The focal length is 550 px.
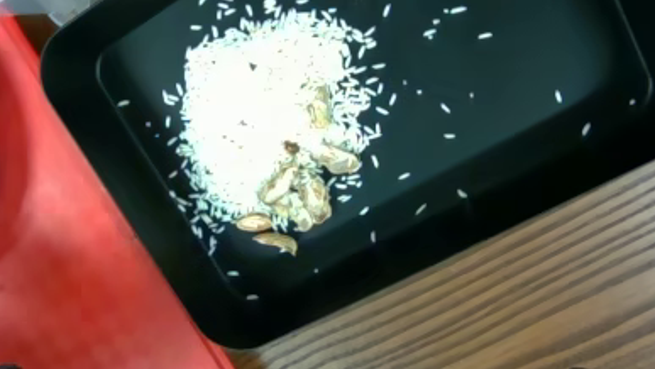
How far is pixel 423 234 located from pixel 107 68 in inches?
7.61

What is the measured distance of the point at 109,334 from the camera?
1.093ft

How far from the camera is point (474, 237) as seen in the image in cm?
28.0

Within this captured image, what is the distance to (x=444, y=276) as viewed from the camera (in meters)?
0.31

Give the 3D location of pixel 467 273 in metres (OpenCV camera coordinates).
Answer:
(0.078, 0.050, 0.311)

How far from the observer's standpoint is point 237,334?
30.1 centimetres

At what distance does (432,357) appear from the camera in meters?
0.33

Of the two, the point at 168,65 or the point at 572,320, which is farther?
the point at 572,320

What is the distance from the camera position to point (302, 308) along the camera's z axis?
30.6 centimetres

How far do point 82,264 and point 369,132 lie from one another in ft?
0.62

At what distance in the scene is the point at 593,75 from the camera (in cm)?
28.0

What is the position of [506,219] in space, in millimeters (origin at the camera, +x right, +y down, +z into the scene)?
(89, 17, 279)

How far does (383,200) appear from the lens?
30.1 centimetres

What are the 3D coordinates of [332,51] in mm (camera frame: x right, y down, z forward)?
(2, -67, 281)

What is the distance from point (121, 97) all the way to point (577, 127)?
241 mm

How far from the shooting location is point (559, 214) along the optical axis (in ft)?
0.98

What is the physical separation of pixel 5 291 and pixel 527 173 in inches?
12.46

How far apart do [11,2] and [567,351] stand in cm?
32.7

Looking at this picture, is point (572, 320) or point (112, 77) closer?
point (112, 77)

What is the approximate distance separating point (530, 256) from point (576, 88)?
3.60 inches

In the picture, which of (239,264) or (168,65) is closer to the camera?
(168,65)
